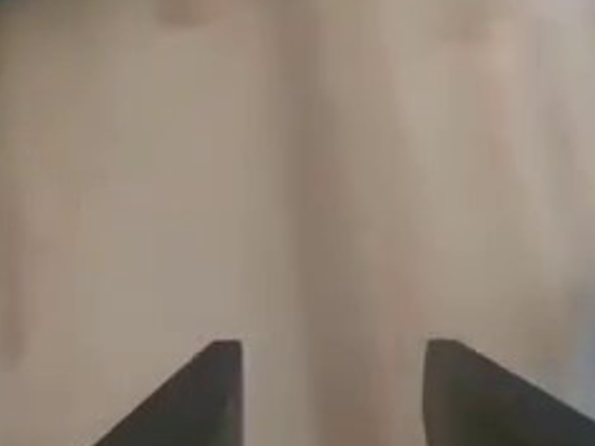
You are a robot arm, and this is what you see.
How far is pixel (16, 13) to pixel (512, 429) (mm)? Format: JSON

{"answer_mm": 306}

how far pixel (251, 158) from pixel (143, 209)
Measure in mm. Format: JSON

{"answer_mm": 53}

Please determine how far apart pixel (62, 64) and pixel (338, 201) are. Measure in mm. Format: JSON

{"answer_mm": 129}

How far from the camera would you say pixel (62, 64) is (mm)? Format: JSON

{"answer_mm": 333}

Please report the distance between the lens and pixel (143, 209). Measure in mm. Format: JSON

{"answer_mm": 330}

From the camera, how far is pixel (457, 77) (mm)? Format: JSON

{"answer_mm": 399}

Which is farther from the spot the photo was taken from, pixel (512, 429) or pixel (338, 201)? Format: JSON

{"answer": "pixel (338, 201)"}

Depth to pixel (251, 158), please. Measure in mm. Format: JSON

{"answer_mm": 352}

